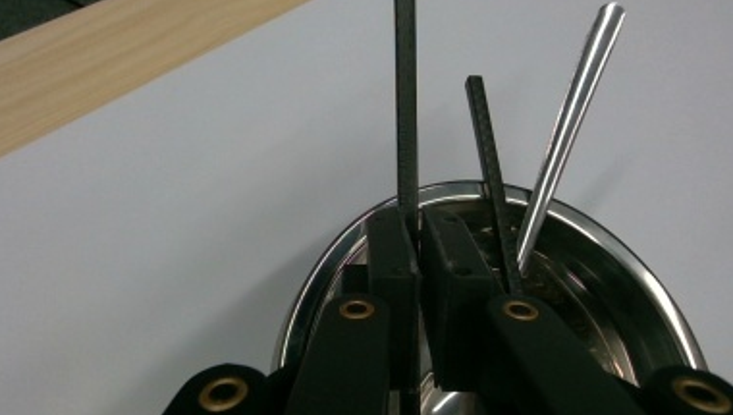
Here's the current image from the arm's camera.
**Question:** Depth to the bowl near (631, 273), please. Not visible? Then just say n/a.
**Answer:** Somewhere near 14.8 centimeters.

